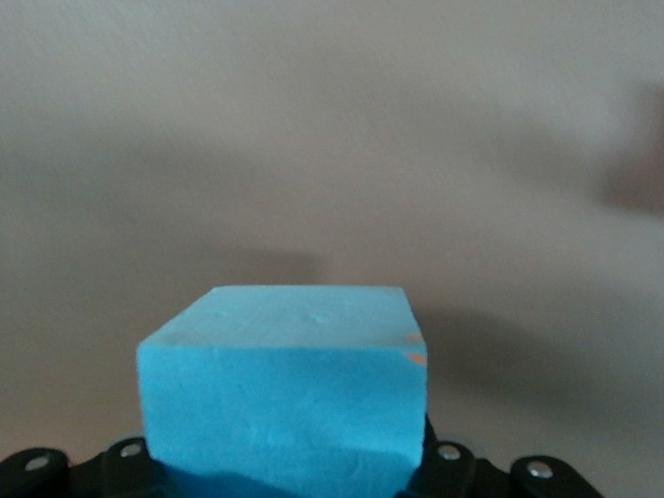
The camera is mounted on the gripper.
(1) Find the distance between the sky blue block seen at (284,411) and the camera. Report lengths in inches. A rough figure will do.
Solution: About 4 inches
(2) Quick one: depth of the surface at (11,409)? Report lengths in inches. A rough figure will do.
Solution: About 10 inches
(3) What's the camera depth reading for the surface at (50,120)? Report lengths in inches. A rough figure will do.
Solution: About 9 inches
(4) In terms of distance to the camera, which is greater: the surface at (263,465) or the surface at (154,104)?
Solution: The surface at (154,104)
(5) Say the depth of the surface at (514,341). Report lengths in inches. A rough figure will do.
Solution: About 9 inches
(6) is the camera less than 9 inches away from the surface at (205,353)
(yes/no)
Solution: Yes
